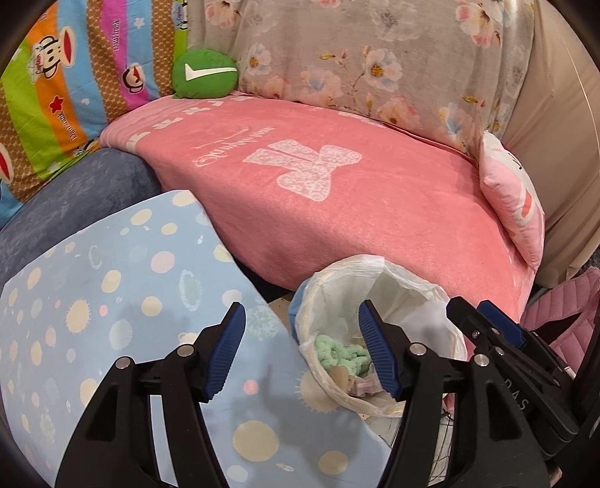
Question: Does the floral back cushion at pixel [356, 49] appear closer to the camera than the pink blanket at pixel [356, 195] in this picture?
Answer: no

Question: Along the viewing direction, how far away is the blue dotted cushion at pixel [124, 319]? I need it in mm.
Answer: 251 mm

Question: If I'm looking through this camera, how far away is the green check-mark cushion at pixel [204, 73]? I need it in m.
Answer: 0.836 m

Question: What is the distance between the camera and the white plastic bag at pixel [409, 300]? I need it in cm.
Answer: 36.6 cm

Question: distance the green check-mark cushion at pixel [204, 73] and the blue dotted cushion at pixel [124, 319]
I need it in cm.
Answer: 113.3 cm

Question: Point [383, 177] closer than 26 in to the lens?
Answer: yes

